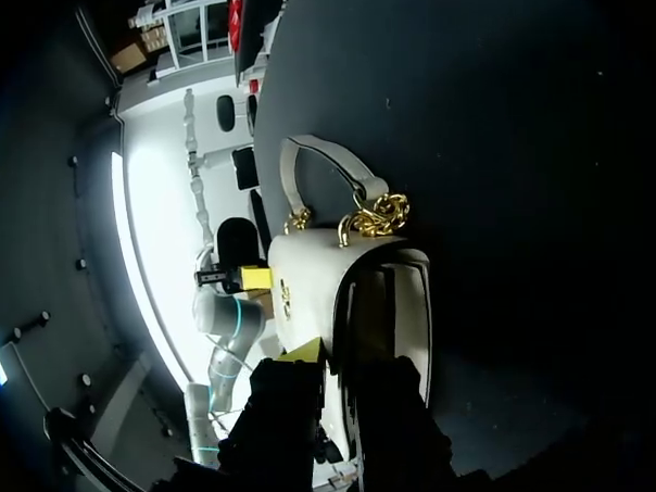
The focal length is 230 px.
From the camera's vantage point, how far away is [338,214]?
18.7cm

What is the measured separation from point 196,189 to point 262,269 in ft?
6.540

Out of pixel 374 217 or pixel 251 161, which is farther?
pixel 251 161

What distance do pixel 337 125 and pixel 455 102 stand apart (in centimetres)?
9.8

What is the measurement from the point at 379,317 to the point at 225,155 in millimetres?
2168

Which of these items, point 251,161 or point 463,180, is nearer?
point 463,180

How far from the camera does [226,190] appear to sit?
8.826ft

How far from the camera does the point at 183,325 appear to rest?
2.590 metres

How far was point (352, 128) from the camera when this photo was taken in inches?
5.08

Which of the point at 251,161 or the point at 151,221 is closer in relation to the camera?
the point at 251,161

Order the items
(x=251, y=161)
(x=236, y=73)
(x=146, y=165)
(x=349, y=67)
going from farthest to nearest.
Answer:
(x=146, y=165)
(x=251, y=161)
(x=236, y=73)
(x=349, y=67)

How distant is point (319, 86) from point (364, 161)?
0.275 feet

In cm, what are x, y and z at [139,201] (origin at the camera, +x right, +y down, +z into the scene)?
(-249.4, -60.4, 224.1)

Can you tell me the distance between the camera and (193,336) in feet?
8.702

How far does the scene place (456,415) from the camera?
0.093 meters

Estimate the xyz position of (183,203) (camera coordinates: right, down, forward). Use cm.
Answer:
(-185.2, -54.9, 248.4)

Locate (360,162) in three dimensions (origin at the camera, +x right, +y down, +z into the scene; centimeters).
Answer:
(1.9, -4.9, 12.8)

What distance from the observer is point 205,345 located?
272.5 cm

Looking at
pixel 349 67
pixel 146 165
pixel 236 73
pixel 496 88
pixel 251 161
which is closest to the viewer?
pixel 496 88

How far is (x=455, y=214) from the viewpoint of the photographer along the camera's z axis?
0.258 ft

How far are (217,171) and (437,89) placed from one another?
308.7 cm

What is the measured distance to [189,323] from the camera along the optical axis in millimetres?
2628

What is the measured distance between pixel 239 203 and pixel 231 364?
2.613m
